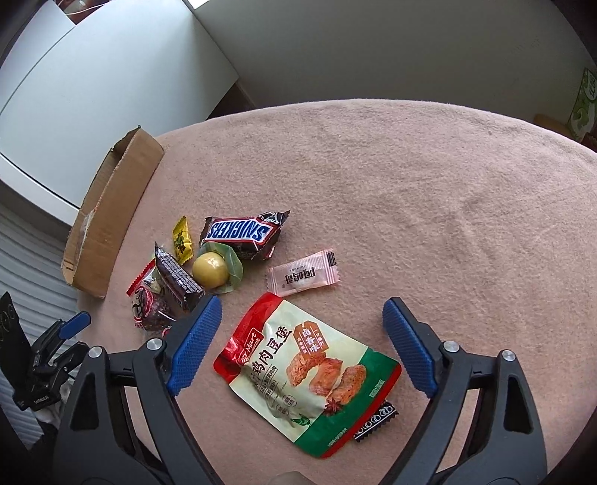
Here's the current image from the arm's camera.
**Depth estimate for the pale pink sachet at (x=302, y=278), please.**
0.138 metres.

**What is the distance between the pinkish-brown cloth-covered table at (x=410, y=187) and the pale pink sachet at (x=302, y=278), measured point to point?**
0.092 metres.

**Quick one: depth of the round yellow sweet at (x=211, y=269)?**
0.152 metres.

